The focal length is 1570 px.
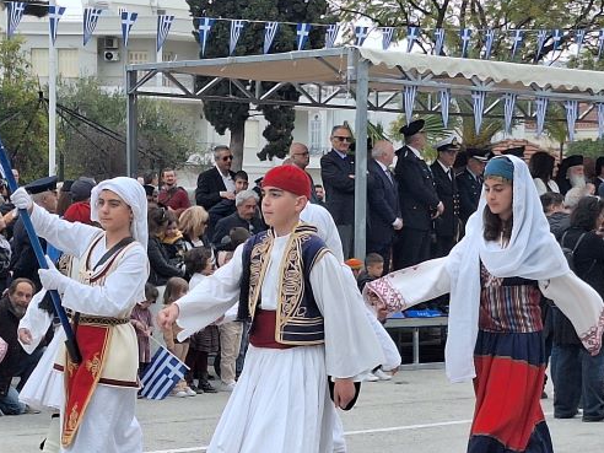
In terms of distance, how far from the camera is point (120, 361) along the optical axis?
7.97m

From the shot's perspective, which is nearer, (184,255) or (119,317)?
(119,317)

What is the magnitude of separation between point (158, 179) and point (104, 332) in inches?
424

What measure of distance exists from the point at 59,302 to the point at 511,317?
224 centimetres

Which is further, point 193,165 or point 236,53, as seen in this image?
point 193,165

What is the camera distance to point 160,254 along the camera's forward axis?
14.4 meters

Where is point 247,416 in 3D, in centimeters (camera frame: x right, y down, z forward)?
(-25, 86, 707)

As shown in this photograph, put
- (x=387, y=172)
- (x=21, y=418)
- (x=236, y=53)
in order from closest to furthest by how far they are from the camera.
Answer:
(x=21, y=418) → (x=387, y=172) → (x=236, y=53)

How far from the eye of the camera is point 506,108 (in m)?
19.8

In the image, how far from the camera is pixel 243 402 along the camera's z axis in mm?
7122

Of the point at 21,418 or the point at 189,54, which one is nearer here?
the point at 21,418

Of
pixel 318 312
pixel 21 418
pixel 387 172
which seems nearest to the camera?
pixel 318 312

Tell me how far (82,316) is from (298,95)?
13.4 meters

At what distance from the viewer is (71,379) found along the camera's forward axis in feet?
26.0

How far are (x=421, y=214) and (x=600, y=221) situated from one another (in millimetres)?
4480

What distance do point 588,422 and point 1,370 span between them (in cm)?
483

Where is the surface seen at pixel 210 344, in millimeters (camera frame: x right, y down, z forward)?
(-868, 1118, 14863)

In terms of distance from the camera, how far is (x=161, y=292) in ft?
46.7

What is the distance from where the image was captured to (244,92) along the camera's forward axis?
20.1 meters

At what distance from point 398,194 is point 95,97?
44264 mm

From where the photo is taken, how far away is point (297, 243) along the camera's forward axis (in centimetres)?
729

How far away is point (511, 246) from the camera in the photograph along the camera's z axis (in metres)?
7.80

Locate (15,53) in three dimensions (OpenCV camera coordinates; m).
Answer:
(-10.95, -6.60, 60.21)
